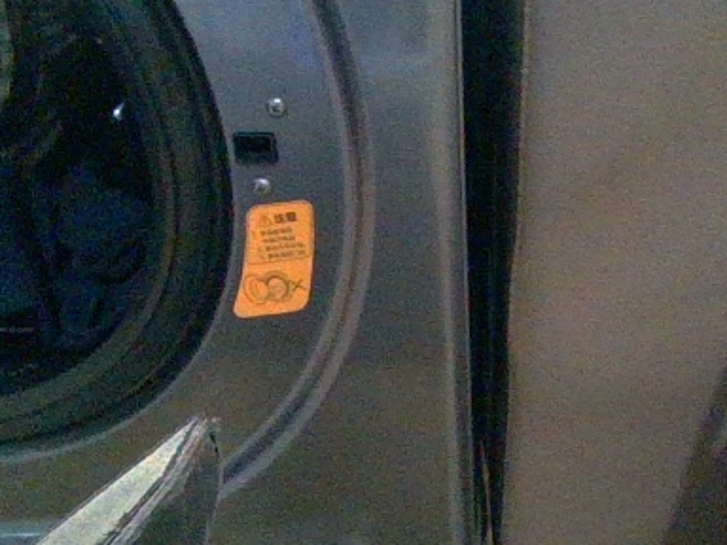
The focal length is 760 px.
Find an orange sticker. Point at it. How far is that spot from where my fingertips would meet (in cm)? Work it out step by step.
Where the fingertips would meet: at (508, 428), depth ≈ 10.0 cm
Orange sticker: at (279, 269), depth ≈ 35.6 cm
Ahead = object depth - fingertip depth = 35.6 - 10.0 = 25.6 cm
Right of the fingertips ≈ -8.8 cm
Down from the fingertips ≈ -1.7 cm
Straight-line distance = √(ahead² + right² + down²) = √(25.6² + (-8.8)² + (-1.7)²) = 27.1 cm
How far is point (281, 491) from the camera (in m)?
0.43
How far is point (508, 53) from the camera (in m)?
0.34
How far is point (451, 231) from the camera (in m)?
0.35
